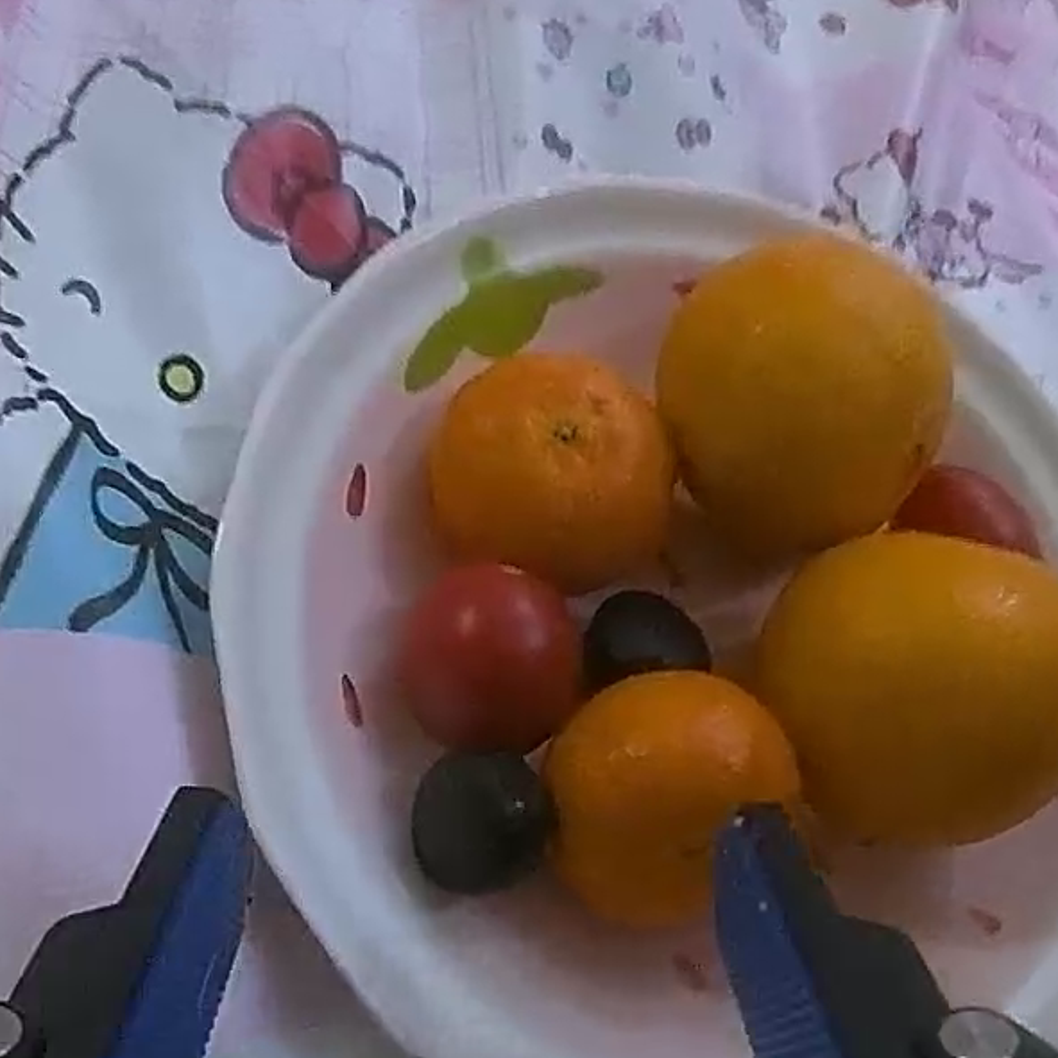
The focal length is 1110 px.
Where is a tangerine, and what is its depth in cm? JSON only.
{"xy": [554, 473], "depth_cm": 18.5}
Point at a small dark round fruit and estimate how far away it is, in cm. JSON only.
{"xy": [484, 804], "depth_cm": 16.4}
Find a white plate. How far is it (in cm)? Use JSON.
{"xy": [582, 1032], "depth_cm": 16.6}
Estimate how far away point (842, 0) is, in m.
0.312
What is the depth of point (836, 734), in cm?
17.0
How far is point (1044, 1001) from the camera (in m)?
0.174
